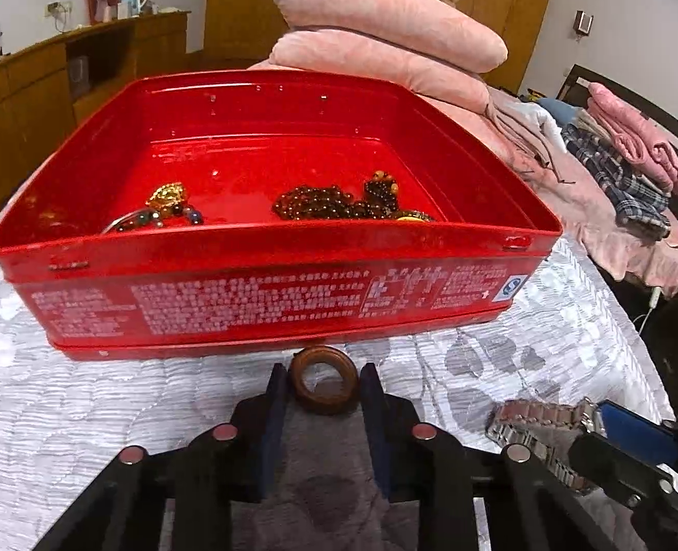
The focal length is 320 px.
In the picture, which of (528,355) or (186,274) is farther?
(528,355)

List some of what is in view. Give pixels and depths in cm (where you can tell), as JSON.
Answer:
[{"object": "watch band", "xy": [530, 430]}, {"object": "wooden sideboard", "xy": [15, 105]}, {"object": "red tin box", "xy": [272, 296], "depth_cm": 10.3}, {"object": "brown wooden ring", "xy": [324, 383]}]

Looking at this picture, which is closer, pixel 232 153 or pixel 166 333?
pixel 166 333

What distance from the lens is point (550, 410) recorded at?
103mm

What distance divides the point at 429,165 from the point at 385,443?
223 mm

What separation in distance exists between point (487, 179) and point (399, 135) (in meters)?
0.127

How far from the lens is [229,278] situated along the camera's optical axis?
0.092 m

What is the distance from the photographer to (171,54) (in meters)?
1.734

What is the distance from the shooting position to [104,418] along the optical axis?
91 mm

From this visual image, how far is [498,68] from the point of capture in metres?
2.453

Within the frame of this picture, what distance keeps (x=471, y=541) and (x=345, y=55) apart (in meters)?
0.888

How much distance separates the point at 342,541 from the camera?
0.268 feet

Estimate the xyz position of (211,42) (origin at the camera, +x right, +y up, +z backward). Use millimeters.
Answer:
(-1435, 2762, -2729)

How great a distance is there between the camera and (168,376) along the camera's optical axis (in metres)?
0.112

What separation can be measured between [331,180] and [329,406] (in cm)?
17.4

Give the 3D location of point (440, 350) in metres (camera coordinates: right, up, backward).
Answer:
(0.051, -0.037, -0.149)

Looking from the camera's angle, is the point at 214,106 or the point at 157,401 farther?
the point at 214,106

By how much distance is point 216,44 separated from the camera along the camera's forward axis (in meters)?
2.751
